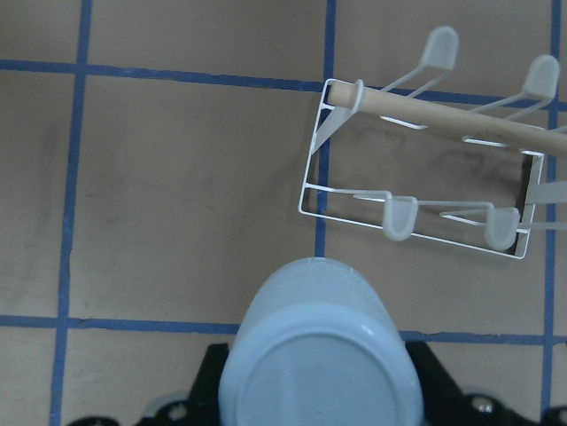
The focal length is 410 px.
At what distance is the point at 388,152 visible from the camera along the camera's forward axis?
405mm

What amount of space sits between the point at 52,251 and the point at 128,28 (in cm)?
22.3

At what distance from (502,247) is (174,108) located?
0.993 feet

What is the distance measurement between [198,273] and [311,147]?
0.530 feet

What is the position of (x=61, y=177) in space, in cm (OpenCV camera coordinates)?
(-21.0, -3.4, 38.7)

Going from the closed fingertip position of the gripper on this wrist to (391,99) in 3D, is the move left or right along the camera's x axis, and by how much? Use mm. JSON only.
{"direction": "right", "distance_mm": 47}

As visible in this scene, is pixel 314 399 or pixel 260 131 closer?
pixel 314 399

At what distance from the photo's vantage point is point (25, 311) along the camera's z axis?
1.259 ft

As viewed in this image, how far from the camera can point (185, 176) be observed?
0.394 meters

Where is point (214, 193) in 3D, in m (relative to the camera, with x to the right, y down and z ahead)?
(-0.068, -0.018, 0.395)

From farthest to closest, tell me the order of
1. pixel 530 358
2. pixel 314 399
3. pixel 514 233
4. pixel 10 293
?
pixel 530 358 → pixel 10 293 → pixel 514 233 → pixel 314 399

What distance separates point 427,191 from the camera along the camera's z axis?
407 millimetres

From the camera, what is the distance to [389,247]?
1.330ft

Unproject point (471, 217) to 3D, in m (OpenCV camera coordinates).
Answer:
(0.185, 0.005, 0.410)

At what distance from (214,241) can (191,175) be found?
0.067m

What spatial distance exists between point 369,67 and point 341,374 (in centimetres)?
34.7

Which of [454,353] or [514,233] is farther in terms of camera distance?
[454,353]

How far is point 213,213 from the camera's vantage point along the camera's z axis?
1.296ft

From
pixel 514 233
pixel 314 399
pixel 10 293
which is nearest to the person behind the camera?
pixel 314 399

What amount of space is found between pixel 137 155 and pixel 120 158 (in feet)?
0.055

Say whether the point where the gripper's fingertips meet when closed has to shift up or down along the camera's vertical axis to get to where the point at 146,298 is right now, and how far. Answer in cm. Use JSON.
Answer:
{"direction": "down", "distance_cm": 2.3}

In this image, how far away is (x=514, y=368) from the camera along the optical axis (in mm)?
412

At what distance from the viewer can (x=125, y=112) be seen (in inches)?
15.40

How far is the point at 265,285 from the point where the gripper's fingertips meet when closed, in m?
0.036

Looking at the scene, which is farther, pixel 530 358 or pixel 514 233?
pixel 530 358

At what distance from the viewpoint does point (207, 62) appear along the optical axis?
397 mm

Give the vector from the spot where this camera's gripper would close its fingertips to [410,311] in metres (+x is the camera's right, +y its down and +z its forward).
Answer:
(0.112, 0.040, 0.246)
